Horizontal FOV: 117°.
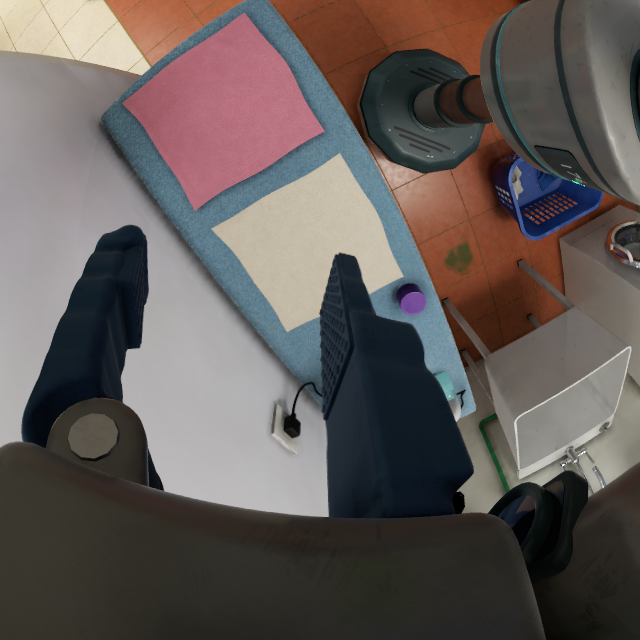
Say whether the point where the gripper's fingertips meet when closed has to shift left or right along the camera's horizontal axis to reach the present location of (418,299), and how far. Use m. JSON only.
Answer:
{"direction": "right", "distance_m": 0.200}

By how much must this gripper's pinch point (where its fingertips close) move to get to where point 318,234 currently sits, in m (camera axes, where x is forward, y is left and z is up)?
(0.445, 0.005, 0.147)

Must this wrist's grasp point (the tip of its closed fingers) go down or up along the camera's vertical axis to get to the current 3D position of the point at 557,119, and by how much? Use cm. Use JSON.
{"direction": "up", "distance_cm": 23.2}

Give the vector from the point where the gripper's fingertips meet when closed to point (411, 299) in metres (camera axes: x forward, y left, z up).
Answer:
(0.479, -0.184, 0.025)

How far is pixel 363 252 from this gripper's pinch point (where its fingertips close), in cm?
48.7

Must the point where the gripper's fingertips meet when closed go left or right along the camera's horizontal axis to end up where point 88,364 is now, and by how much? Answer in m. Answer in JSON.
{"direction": "left", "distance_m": 0.050}

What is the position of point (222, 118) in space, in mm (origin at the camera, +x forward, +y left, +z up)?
(461, 173, 357)

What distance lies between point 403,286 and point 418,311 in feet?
0.20

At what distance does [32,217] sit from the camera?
0.27 metres

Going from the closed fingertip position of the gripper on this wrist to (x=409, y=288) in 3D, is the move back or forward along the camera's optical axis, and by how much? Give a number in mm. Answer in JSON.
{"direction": "forward", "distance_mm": 484}

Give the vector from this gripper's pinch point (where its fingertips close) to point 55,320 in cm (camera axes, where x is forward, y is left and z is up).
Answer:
(12.7, 30.4, -1.7)

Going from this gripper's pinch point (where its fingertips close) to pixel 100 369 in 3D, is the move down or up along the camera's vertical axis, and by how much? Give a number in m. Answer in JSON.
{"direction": "down", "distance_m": 0.028}

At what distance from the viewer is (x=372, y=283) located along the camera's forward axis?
646mm

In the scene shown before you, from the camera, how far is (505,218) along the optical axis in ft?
4.48

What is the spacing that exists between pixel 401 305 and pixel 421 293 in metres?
0.05

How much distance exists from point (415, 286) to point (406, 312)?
2.28 inches

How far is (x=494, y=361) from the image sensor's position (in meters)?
1.11

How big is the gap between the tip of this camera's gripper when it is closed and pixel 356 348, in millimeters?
71

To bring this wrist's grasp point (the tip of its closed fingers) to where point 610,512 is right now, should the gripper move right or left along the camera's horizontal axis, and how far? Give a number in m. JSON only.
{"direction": "right", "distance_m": 0.041}

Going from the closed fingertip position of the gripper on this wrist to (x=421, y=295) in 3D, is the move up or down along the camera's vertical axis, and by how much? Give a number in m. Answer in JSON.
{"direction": "up", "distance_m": 0.033}
